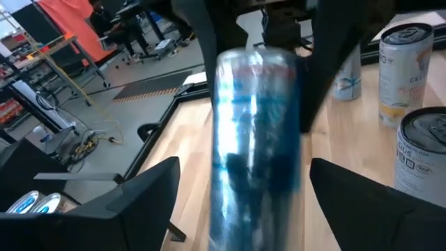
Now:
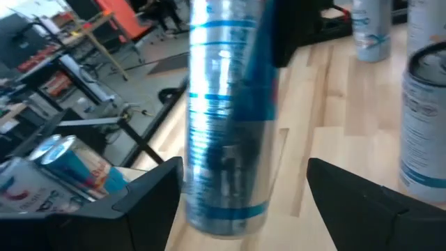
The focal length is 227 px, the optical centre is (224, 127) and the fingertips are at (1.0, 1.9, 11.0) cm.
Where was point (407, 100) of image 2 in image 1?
[403, 158]
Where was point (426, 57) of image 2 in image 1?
[414, 122]
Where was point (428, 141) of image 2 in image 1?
[422, 192]
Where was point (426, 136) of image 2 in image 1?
[420, 188]
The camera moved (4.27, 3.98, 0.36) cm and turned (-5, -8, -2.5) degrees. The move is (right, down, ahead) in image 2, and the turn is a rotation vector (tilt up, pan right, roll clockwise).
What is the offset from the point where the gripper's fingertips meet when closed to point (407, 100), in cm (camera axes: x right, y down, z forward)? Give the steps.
Match in image 1: (403, 158)
Lens distortion: small
Corrected for the turn = (403, 158) rotated by (5, 8, 2.5) degrees = (457, 150)
Disparity in x = 457 - 407 = 50 px
Pixels from centre = 457 - 224 = 233 px
Depth = (focal length * move right - pixels from centre * move ahead) / disparity = (227 * 4.27 - 233 * 0.36) / 50 = (969.29 - 83.88) / 50 = 885.41 / 50 = 17.7 cm
Right of the camera ≈ 14.5 cm
Down from the camera ≈ -2.1 cm
Offset = (right, down, depth) - fingertips = (14.5, -2.1, 17.7) - (1.0, 1.9, 11.0) = (13.5, -4.0, 6.7) cm
Would the fingertips close on that exact spot? no
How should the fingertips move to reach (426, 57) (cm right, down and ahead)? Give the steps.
Match in image 1: (414, 122)
Lens distortion: small
Corrected for the turn = (414, 122) rotated by (5, 8, 2.5) degrees = (477, 110)
Disparity in y = 110 - 57 = 53 px
Pixels from centre = 110 - 127 = -17 px
Depth = (focal length * move down - pixels from centre * move ahead) / disparity = (227 * 3.98 - (-17) * 0.36) / 53 = (903.46 - (-6.12)) / 53 = 909.58 / 53 = 17.2 cm
Right of the camera ≈ 15.5 cm
Down from the camera ≈ -5.4 cm
Offset = (right, down, depth) - fingertips = (15.5, -5.4, 17.2) - (1.0, 1.9, 11.0) = (14.5, -7.3, 6.2) cm
Would the fingertips close on that exact spot? no
